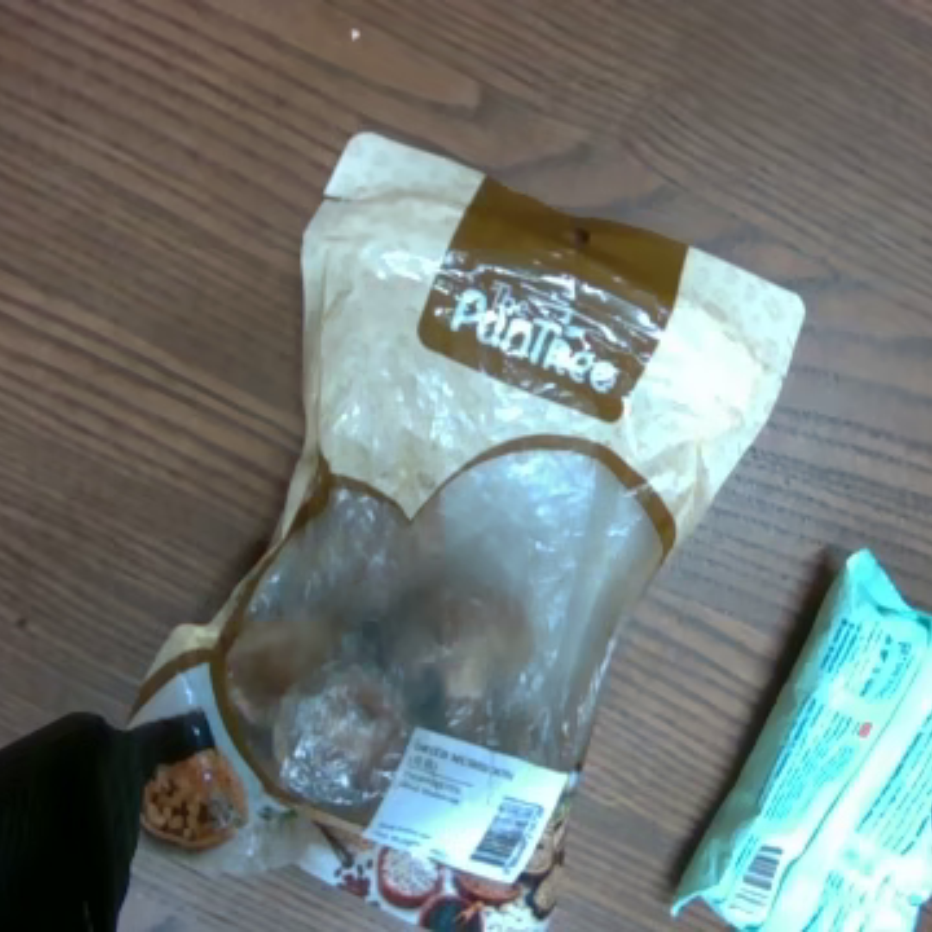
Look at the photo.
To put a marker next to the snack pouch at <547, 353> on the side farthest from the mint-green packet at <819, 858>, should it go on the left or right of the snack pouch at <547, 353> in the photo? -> Left.
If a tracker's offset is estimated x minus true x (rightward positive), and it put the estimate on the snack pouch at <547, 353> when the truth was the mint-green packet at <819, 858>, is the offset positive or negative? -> Negative.
